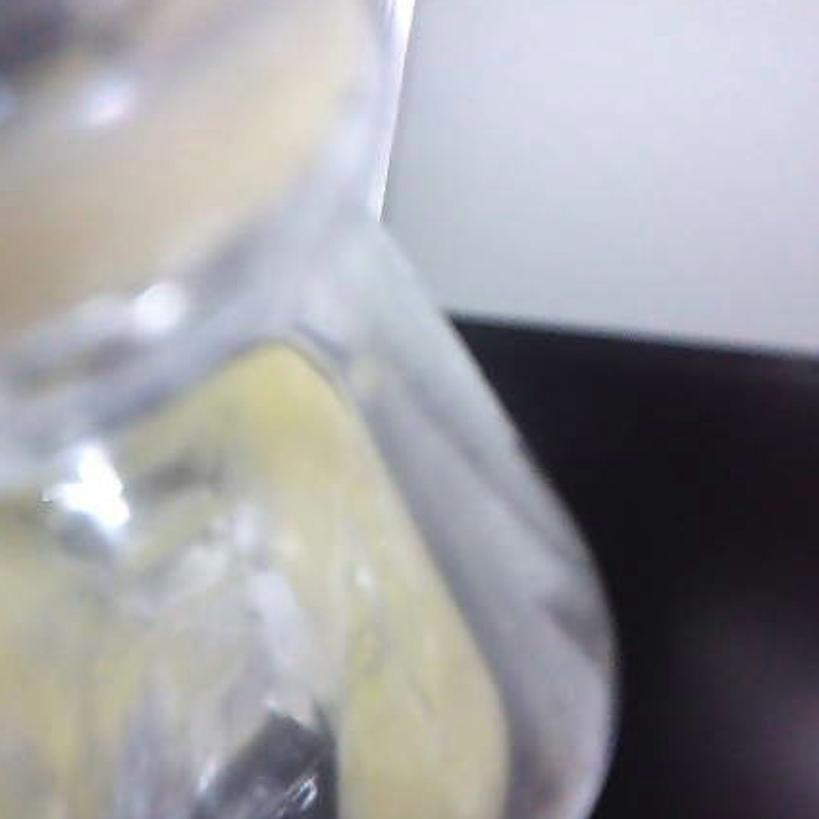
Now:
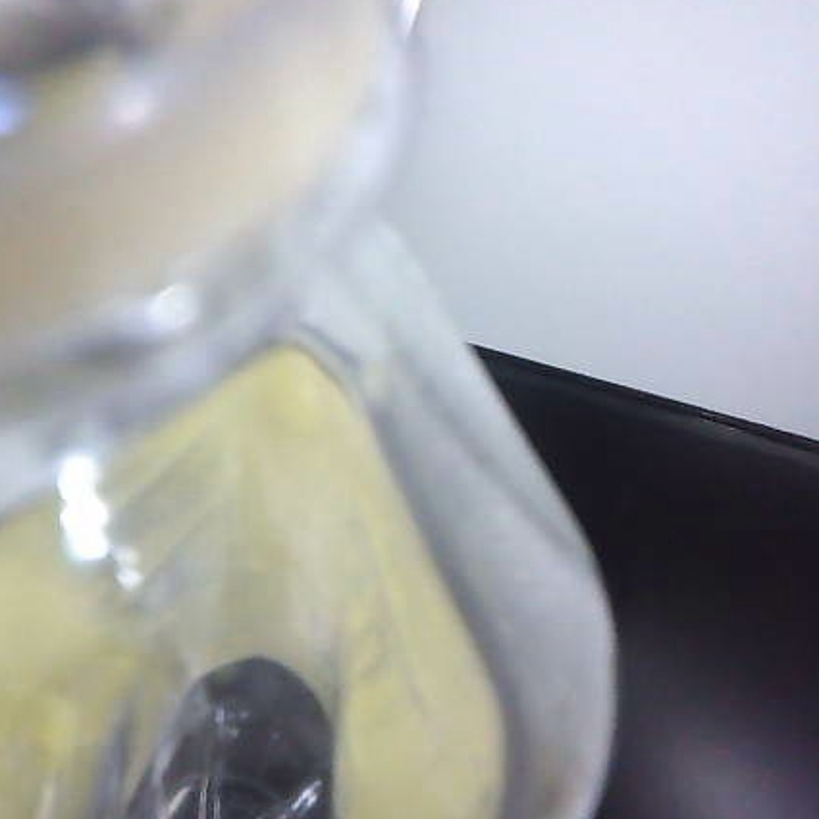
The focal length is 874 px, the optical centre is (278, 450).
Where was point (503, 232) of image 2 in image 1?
[540, 207]
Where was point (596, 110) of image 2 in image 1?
[619, 64]
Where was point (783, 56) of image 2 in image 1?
out of view
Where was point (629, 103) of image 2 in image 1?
[653, 50]
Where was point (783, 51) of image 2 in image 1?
out of view
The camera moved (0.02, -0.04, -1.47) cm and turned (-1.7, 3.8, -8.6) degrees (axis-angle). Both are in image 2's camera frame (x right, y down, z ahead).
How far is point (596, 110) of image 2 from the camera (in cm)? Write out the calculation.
Same point in image 1: (619, 64)
Lens distortion: small
With the camera's turn undone = (619, 64) rotated by (1.7, -3.8, 8.6) degrees = (612, 94)
Disparity in x = 612 - 596 = 16 px
Pixels from centre = 612 - 278 = 334 px
Depth = (focal length · move right - pixels from centre · move ahead) / disparity = (874 · 0.02 - 334 · (-1.47)) / 16 = (17.48 - (-490.98)) / 16 = 508.46 / 16 = 31.8 cm
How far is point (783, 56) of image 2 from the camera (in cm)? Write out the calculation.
Same point in image 1: out of view, so can't triangulate
Depth by eye ≈ 30.4 cm
